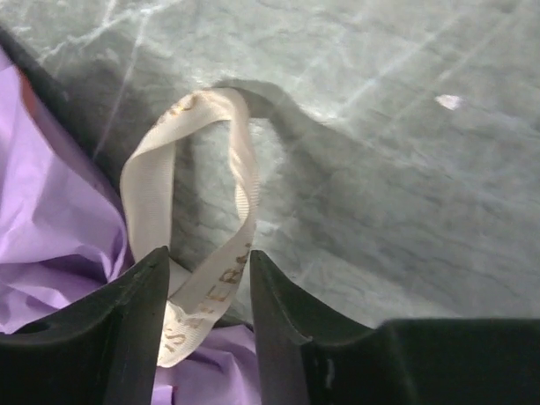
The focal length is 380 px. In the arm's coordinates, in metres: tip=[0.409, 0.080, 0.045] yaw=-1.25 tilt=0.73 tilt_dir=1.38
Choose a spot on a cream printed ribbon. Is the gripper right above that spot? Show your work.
Cream printed ribbon: at (203, 290)
Spot straight below the gripper: (207, 257)
Gap right in the image: about 0.006 m
Gap up in the image: about -0.006 m
Image right, in the arm's axes = (cos(yaw), sin(yaw)) = (cos(-1.25), sin(-1.25)) = (0.315, -0.949)
Image up, in the arm's axes = (-sin(yaw), cos(yaw)) = (0.949, 0.315)
Move = gap right * image right + gap up * image up = 0.006 * (0.315, -0.949) + (-0.006) * (0.949, 0.315) = (-0.004, -0.008) m
New position = tip + move = (0.409, 0.080) + (-0.004, -0.008) = (0.405, 0.072) m
Length of the move = sqrt((-0.004)^2 + (-0.008)^2) = 0.009 m
Lined up (within 0.02 m)? 0.009 < 0.02, so yes
